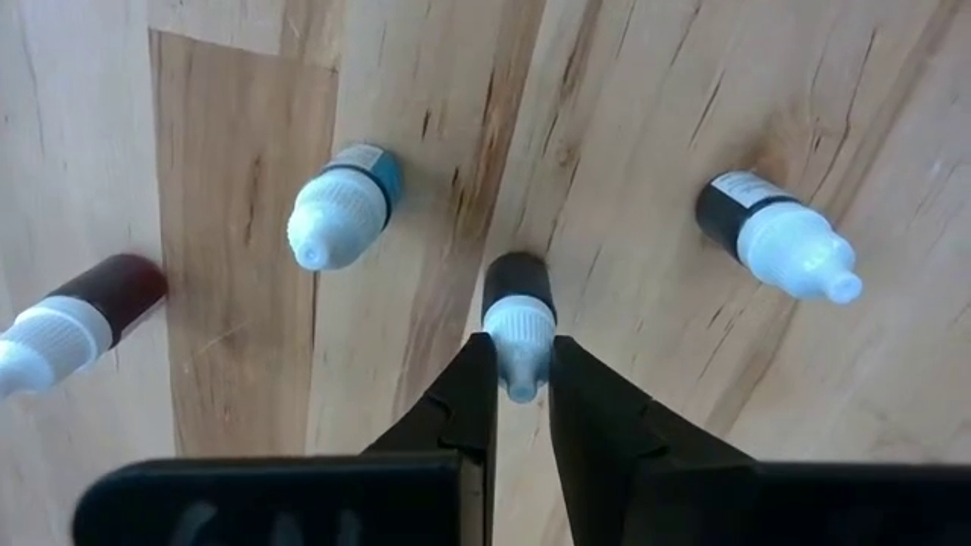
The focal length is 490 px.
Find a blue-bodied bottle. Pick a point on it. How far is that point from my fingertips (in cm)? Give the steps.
Where the fingertips would meet: at (534, 363), depth: about 11.0 cm
Blue-bodied bottle: at (348, 205), depth: about 9.4 cm
Forward = object depth - fingertip depth = 9.4 - 11.0 = -1.6 cm
Right of the fingertips: about -3.7 cm
Down from the fingertips: about -3.3 cm
Straight-line distance = sqrt(forward^2 + right^2 + down^2) = sqrt((-1.6)^2 + (-3.7)^2 + (-3.3)^2) = 5.2 cm
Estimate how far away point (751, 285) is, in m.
0.14
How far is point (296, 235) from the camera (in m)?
0.09
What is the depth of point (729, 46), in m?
0.12
